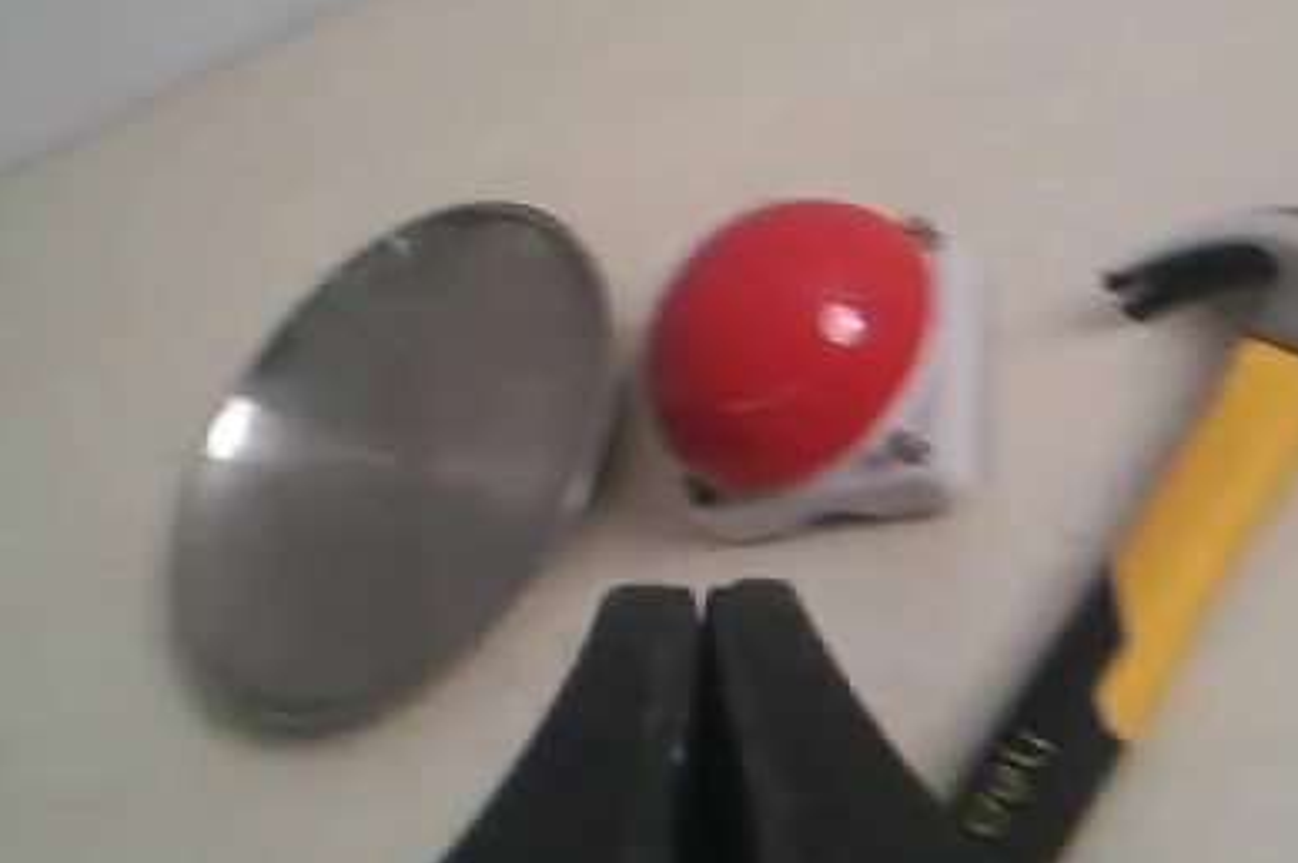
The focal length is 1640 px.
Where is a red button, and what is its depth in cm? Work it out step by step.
Pixel: (791, 329)
Edges: (696, 472), (870, 211)
Apparent size = √((870 − 696)² + (472 − 211)²) = 314 px
Real size ≈ 8.8 cm
Distance from the camera = focal length × real size ÷ apparent size = 1640 × 8.8 ÷ 314 = 46.0 cm
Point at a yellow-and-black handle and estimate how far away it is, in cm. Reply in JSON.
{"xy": [1102, 677], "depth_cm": 39.3}
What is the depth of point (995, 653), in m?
0.43
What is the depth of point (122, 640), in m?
0.66
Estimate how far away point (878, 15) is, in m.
0.58
